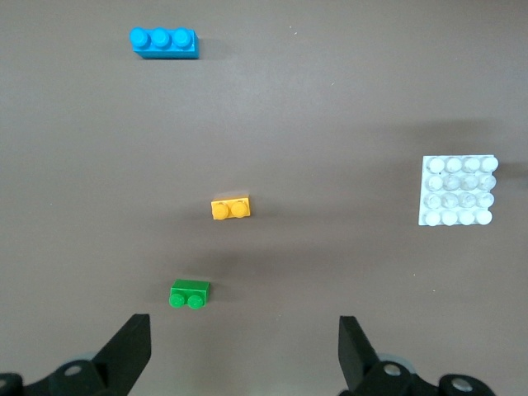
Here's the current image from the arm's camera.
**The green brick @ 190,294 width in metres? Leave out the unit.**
0.065

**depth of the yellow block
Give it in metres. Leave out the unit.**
0.529

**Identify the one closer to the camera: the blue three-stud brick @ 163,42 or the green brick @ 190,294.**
blue three-stud brick

